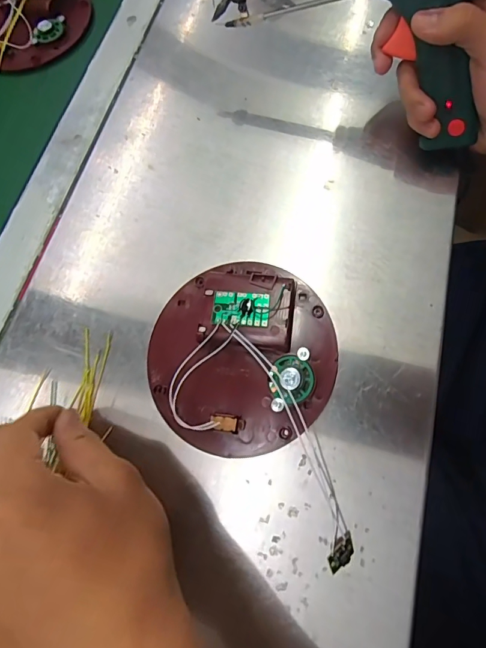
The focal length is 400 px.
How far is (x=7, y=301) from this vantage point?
1.037 feet

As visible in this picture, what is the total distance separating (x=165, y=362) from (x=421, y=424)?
166 millimetres

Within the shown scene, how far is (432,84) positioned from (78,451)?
0.314 metres

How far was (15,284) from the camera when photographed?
0.318 meters

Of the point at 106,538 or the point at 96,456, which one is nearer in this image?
the point at 106,538

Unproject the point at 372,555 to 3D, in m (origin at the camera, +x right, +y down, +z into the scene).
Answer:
(0.074, 0.126, 0.245)

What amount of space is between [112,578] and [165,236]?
0.667 ft

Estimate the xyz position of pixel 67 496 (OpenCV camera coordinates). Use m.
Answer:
(-0.073, 0.070, 0.200)

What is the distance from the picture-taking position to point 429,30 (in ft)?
0.673

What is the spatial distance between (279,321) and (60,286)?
0.167 meters

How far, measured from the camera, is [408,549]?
0.242 meters

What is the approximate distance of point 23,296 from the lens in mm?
316

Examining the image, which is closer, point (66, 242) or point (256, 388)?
point (256, 388)

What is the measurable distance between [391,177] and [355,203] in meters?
0.037

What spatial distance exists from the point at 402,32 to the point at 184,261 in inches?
8.66

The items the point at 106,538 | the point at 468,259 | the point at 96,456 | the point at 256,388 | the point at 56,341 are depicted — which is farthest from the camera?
the point at 468,259

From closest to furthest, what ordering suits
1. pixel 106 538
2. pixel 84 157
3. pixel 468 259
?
pixel 106 538 < pixel 84 157 < pixel 468 259

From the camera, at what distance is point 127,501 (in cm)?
21.5

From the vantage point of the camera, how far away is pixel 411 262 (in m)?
0.269

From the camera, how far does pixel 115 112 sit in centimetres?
34.0

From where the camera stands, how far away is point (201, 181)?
0.308m

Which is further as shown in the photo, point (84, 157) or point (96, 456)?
point (84, 157)

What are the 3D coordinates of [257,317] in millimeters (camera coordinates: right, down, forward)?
(10, -7, 255)
